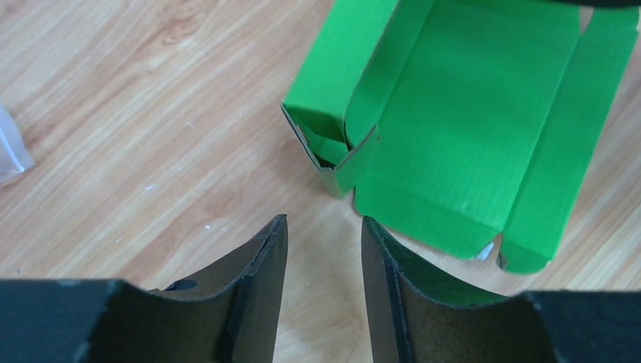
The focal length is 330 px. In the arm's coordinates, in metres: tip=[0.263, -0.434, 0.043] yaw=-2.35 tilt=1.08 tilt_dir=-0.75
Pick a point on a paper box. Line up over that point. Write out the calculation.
Paper box: at (448, 101)
Spot straight below the gripper: (325, 226)
Error right in the picture ≈ 0.067 m
Error up in the picture ≈ 0.069 m
Picture right, in the arm's axes = (cos(yaw), sin(yaw)) = (cos(-2.35), sin(-2.35)) = (-0.703, -0.711)
Picture up, in the arm's axes = (-sin(yaw), cos(yaw)) = (0.711, -0.703)
Move = error right × picture right + error up × picture up = 0.067 × (-0.703, -0.711) + 0.069 × (0.711, -0.703) = (0.002, -0.096) m
New position = tip + move = (0.263, -0.434) + (0.002, -0.096) = (0.265, -0.530) m
Distance to move = √(0.002² + (-0.096)²) = 0.096 m
Lined up before moving (within 0.02 m)? 0.096 ≥ 0.02, so no
